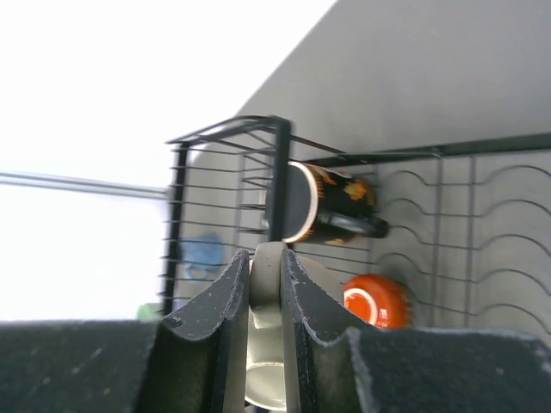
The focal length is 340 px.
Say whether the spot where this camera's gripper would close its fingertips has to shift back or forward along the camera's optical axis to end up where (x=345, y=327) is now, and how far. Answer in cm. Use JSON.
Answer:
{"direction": "back", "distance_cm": 8.0}

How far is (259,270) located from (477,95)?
0.381m

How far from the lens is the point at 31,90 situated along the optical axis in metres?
0.650

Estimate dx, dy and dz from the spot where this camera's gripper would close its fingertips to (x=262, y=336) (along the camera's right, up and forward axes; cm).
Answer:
(-0.2, -3.4, -0.7)

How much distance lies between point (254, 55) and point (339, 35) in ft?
0.655

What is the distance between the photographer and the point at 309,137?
1.958 feet

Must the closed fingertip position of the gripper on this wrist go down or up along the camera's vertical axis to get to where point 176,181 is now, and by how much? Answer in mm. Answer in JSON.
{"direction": "up", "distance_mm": 56}

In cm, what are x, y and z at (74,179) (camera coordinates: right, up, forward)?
(-56.3, 8.4, 93.8)

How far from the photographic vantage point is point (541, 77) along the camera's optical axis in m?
0.342

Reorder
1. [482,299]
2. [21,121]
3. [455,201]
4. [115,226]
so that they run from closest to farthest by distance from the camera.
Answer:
[482,299]
[455,201]
[21,121]
[115,226]

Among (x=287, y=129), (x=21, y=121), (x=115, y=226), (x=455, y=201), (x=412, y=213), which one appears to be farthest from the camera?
(x=115, y=226)

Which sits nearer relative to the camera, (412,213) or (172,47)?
(412,213)

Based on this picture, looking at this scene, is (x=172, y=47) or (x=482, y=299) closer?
(x=482, y=299)

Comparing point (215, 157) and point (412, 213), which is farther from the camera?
point (215, 157)

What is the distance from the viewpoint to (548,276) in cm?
31.2

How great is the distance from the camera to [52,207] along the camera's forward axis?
0.892 metres

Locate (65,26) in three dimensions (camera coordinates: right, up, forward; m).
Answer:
(-0.348, 0.303, 0.552)

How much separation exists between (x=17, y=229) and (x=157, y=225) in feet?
1.163

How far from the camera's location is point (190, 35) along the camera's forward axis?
2.028 ft

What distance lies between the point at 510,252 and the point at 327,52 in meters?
0.428

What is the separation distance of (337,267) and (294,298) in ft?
1.406

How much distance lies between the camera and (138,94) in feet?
2.355

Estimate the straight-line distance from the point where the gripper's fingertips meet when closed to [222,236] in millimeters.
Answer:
654

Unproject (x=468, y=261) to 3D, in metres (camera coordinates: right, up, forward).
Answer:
(0.211, -0.057, 0.365)

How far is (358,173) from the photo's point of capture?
1.595ft

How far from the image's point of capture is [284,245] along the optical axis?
14.9 centimetres

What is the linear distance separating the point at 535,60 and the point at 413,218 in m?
0.206
